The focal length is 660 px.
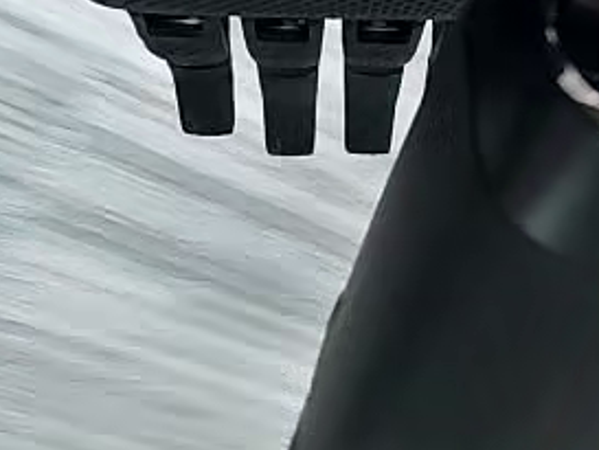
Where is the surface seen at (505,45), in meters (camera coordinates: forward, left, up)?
(0.059, -0.019, 0.017)

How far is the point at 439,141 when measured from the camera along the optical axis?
2.60 inches

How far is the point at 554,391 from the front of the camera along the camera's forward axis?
0.229 feet

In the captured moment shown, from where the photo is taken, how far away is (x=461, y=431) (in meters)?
0.076

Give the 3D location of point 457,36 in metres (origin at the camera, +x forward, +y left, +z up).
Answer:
(0.064, -0.016, 0.019)

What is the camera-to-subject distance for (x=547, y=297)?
0.064 m

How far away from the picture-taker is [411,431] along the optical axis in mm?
79

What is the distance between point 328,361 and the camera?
9.0 cm

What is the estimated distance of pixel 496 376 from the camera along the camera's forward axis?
0.071m

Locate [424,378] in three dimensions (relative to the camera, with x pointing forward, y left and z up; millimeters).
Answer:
(75, -14, -17)

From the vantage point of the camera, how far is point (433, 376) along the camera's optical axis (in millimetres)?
74

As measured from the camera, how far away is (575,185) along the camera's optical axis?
0.058 m
